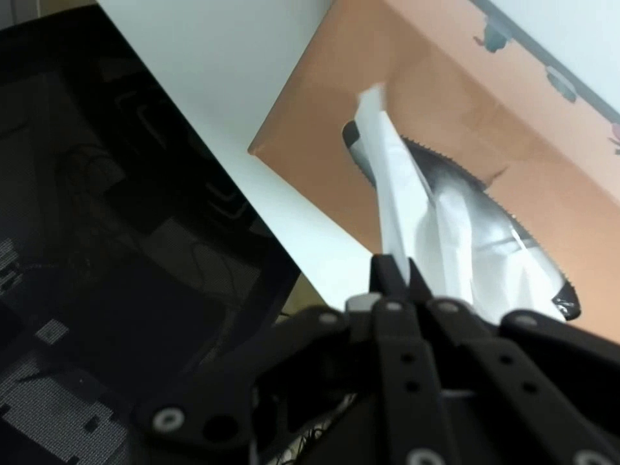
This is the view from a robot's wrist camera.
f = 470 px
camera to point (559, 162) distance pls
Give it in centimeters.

20.8 cm

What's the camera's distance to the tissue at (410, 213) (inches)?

6.9 in

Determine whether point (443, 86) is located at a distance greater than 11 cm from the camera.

yes

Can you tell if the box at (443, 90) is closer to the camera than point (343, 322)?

no

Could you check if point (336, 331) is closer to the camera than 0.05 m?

no

